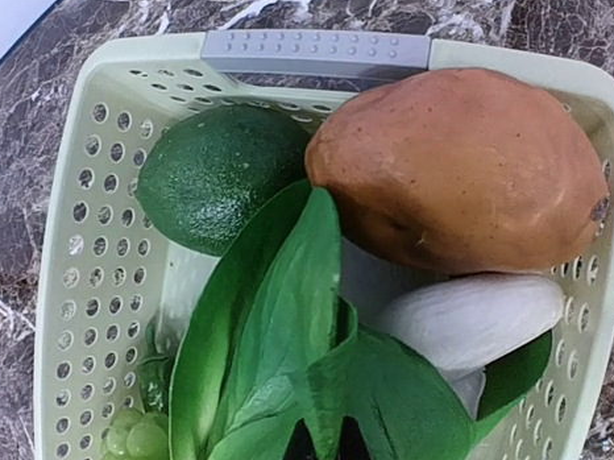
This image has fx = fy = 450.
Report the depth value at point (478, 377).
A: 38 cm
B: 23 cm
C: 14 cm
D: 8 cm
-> C
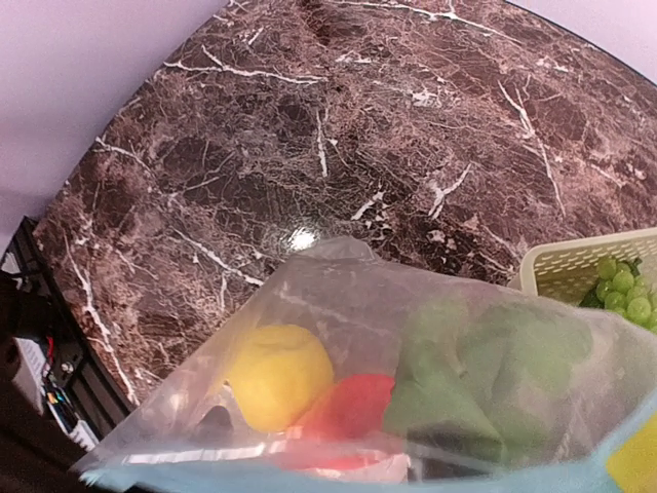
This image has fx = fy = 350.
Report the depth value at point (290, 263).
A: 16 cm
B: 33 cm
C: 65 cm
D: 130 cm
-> B
